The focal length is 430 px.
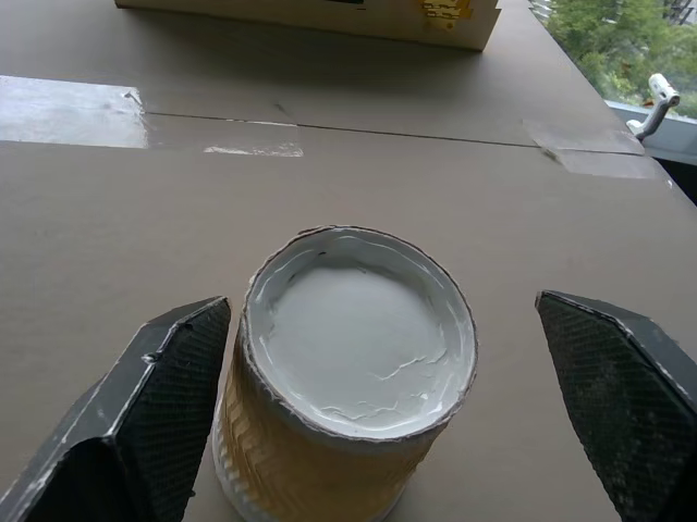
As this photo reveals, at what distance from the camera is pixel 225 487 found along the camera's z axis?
0.402 feet

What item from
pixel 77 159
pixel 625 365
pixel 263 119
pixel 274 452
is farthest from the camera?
pixel 263 119

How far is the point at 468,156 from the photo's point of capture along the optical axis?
0.28 m

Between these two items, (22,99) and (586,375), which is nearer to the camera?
(586,375)

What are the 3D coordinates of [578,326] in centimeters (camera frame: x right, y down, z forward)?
(4.7, 1.3, 8.5)

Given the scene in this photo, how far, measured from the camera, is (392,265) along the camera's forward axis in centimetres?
10.7

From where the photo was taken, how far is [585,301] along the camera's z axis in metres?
0.09

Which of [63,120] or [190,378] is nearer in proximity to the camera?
[190,378]

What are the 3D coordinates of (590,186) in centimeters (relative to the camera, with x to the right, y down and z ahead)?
(16.4, -4.9, 28.1)

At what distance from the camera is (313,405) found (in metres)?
0.08

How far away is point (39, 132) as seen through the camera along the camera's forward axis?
0.21 meters

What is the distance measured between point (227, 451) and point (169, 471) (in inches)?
1.88

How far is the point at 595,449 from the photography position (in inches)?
3.08

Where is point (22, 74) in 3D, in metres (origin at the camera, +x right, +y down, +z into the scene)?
(-0.179, -0.105, 0.238)

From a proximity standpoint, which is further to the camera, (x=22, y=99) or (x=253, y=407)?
(x=22, y=99)

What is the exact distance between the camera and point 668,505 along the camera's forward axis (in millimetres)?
63

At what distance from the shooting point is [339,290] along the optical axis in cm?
10.0

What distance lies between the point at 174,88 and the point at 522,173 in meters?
0.22

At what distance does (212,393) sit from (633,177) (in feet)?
1.07

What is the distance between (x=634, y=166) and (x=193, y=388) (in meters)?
0.35

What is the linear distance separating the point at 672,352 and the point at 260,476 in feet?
0.28

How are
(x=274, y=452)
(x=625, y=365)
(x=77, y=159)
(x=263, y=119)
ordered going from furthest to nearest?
(x=263, y=119) → (x=77, y=159) → (x=274, y=452) → (x=625, y=365)
